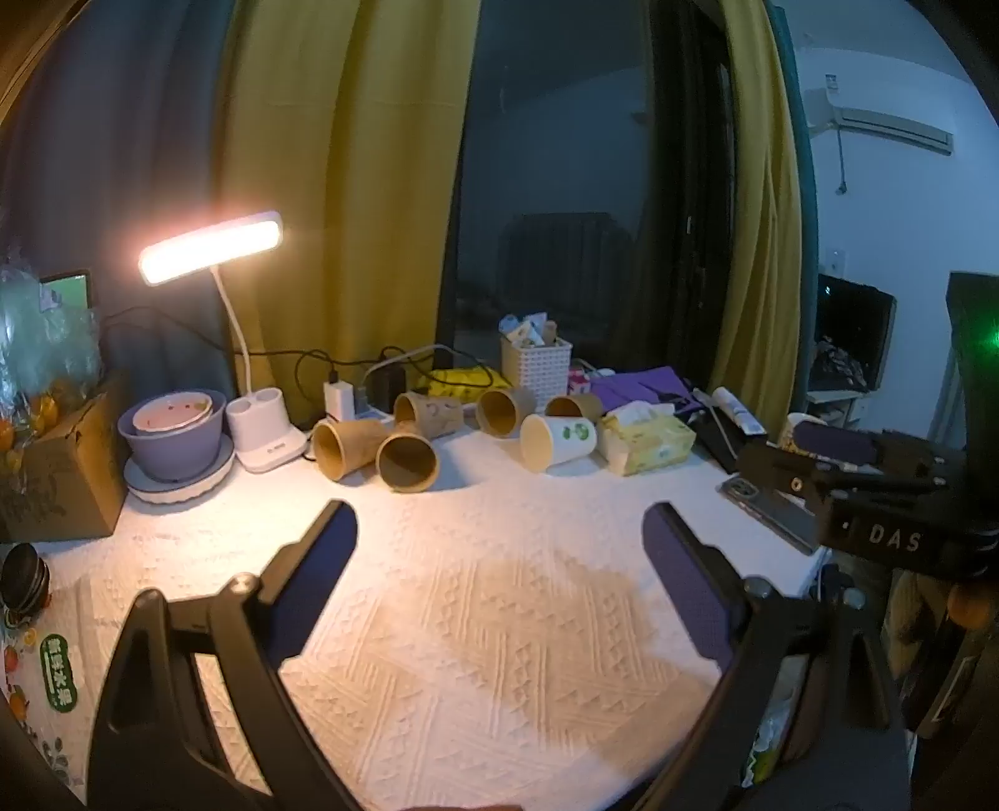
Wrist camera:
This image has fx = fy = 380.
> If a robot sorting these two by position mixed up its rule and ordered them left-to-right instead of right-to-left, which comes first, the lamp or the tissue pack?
The lamp.
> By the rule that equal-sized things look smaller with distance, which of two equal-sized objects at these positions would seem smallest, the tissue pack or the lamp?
The tissue pack.
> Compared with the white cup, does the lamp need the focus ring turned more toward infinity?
No.
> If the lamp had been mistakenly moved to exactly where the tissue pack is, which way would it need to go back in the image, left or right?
Left.
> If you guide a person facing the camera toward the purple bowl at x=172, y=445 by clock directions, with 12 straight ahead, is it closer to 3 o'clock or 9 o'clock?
3 o'clock.
